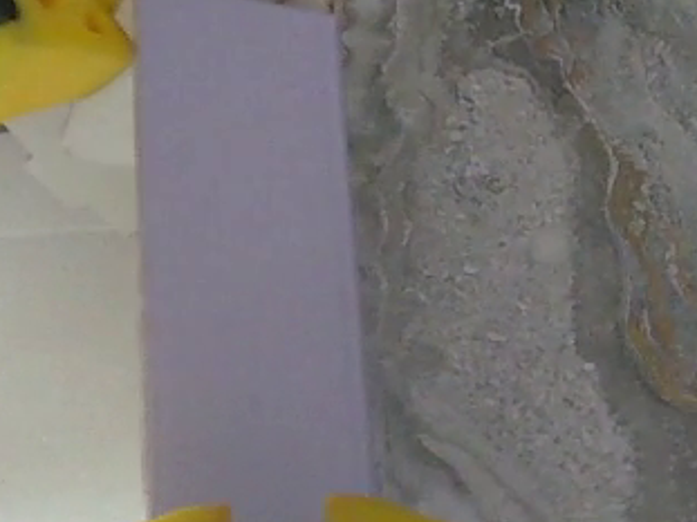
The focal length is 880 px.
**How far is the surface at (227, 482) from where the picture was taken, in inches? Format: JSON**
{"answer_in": 5.0}

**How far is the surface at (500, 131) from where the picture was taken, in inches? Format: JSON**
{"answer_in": 11.8}

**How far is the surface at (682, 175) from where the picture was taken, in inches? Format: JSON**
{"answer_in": 11.6}

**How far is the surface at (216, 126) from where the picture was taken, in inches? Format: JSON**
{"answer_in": 5.5}

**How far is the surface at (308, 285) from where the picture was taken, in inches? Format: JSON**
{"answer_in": 5.6}

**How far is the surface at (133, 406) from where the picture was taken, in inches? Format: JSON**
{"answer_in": 11.1}

